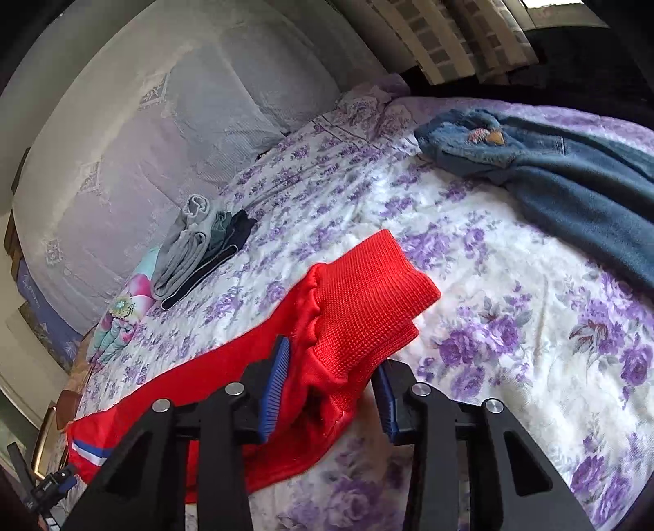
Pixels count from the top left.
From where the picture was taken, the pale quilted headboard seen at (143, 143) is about 25.3 inches away.
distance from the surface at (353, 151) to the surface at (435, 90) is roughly 10.8 inches
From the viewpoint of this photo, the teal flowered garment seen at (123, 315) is 20.5 inches away.
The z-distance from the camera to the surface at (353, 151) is 22.8 inches.
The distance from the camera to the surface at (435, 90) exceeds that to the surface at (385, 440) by 13.9 inches.
